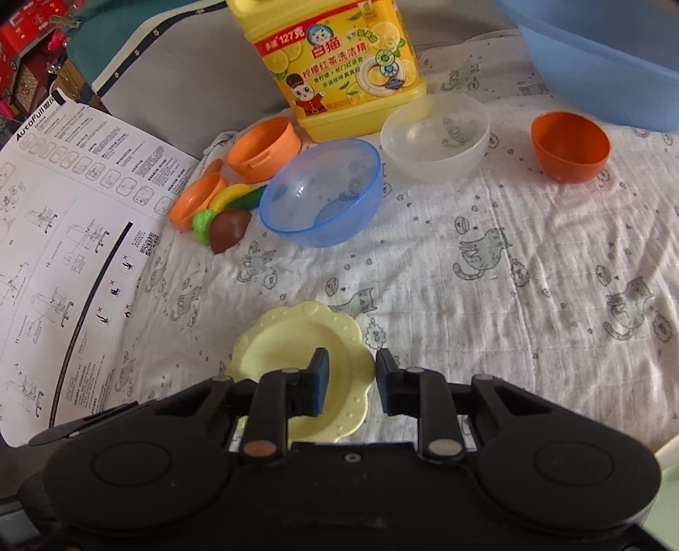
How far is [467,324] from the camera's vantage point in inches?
6.96

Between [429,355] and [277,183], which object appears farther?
[277,183]

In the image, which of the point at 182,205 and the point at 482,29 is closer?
the point at 482,29

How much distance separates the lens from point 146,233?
1.465 feet

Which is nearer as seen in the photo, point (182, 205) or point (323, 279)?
point (323, 279)

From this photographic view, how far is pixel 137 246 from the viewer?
429 mm

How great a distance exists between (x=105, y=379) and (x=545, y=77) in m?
0.663

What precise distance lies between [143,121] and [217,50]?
0.873 feet

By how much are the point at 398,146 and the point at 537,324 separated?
0.580ft

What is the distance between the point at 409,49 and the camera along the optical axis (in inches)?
9.30

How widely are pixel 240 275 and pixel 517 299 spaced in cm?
22.9

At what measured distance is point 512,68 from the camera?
0.272 m

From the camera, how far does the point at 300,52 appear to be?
0.238 metres

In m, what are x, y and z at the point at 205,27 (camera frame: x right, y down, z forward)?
(-0.226, -0.390, 0.329)

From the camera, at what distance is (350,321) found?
0.533 feet

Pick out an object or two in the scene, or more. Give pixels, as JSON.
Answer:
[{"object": "printed instruction sheet", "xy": [64, 237]}]

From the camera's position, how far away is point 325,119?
1.002 feet

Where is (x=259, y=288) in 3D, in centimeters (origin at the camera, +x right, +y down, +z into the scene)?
(-7.8, 0.8, 25.8)
